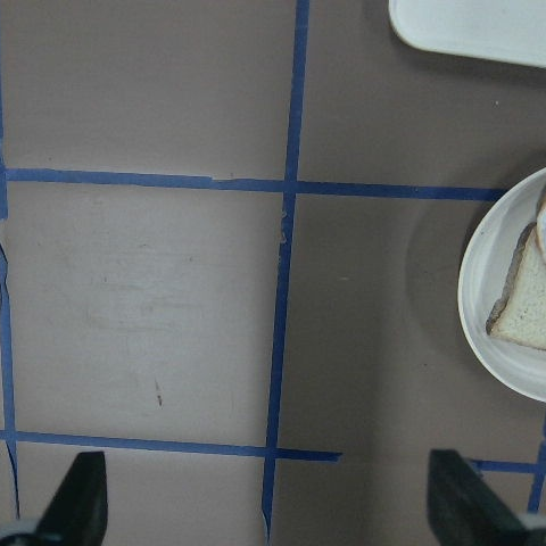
- Before approaching the bread at (538, 309), how far must I move horizontally and vertically to be lined up?
- Right by 0.237 m, up by 0.001 m.
- Tell me how much farther the gripper must advance to line up with the bread at (538, 309).
- 0.262 m.
- Left or right of the claw is the plate at (545, 375)?
- Right.
- What's the approach-axis offset to the plate at (545, 375) from the fingertips?
- 0.278 m.
